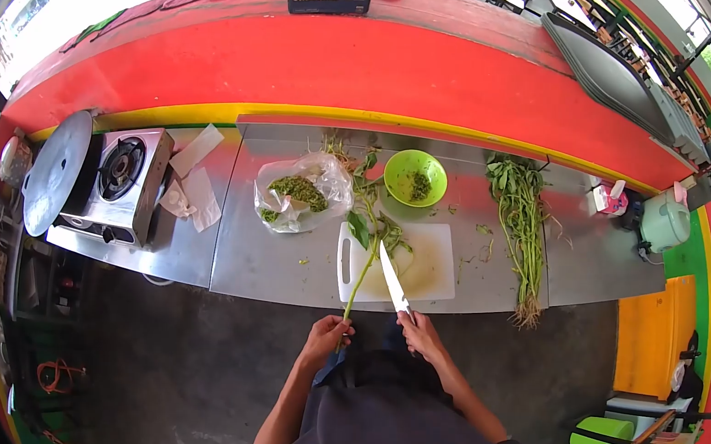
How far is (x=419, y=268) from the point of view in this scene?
72.4 cm

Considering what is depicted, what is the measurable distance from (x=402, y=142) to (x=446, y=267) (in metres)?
0.420

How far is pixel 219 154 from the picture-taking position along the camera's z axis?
32.03 inches

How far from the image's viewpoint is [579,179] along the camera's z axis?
900 mm

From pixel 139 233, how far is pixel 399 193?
774 mm

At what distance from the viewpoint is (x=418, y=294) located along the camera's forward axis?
703 millimetres

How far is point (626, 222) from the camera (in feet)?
2.629

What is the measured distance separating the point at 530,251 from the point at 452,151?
0.412m

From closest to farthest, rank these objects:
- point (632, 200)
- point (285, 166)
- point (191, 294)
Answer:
1. point (285, 166)
2. point (632, 200)
3. point (191, 294)

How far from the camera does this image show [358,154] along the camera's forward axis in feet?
2.717

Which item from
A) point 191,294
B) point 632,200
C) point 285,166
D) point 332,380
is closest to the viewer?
point 332,380

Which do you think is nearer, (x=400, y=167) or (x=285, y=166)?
(x=285, y=166)

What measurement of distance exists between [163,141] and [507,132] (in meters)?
1.082

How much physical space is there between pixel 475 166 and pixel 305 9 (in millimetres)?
696

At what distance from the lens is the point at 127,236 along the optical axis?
634 mm

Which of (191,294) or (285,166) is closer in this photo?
(285,166)

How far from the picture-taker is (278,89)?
0.685 meters

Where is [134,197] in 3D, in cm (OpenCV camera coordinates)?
(-65.3, -6.8, 63.1)

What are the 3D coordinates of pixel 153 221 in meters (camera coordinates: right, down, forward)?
(-0.639, 0.001, 0.717)

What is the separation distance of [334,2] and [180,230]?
725 mm

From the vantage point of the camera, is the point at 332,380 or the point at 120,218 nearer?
the point at 332,380

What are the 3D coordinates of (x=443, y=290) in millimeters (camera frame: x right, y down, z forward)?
(233, 184, 708)

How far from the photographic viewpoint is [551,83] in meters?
0.503
